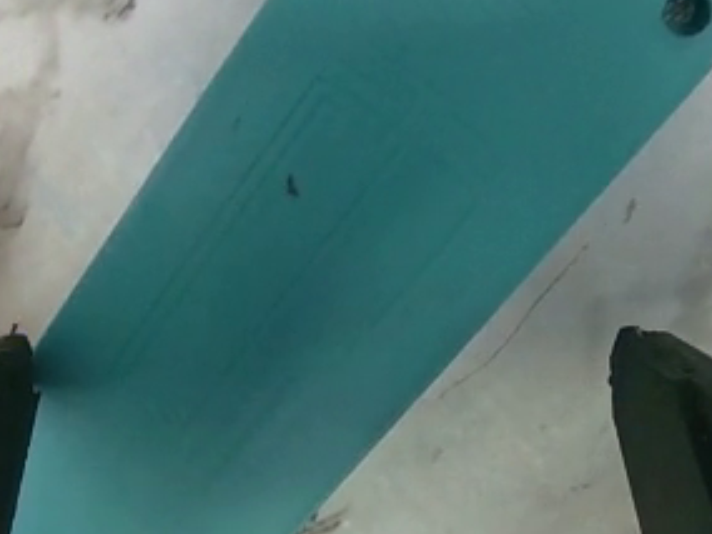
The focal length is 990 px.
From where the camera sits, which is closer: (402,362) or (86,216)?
(402,362)

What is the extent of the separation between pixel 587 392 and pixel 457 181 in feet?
0.19

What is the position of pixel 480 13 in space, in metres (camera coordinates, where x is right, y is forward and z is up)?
(0.015, 0.121, 0.032)

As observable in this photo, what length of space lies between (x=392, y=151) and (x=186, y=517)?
6.9 centimetres

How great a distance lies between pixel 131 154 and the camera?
0.17 meters

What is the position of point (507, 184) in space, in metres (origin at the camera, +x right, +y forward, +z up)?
(0.020, 0.128, 0.011)

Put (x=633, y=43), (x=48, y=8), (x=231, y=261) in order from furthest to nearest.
1. (x=48, y=8)
2. (x=231, y=261)
3. (x=633, y=43)

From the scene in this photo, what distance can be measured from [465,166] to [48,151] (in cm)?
8.4

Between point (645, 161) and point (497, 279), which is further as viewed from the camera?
point (645, 161)

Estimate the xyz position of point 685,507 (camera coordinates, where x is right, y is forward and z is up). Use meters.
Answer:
(0.041, 0.122, -0.030)

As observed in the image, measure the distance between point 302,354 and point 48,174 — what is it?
0.07 meters

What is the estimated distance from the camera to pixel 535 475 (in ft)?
0.58

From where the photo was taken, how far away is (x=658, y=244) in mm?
158

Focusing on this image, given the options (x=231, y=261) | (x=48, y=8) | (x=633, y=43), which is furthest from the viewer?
(x=48, y=8)

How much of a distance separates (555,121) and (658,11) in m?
0.02

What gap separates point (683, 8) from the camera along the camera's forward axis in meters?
0.12

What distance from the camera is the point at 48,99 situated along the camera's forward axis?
6.78 inches

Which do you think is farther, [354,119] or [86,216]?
[86,216]

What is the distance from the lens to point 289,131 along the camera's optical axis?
0.13 meters

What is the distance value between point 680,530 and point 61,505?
0.316ft

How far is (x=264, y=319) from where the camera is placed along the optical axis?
0.465ft

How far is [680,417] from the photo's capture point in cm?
12.2

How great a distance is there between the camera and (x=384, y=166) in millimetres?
131
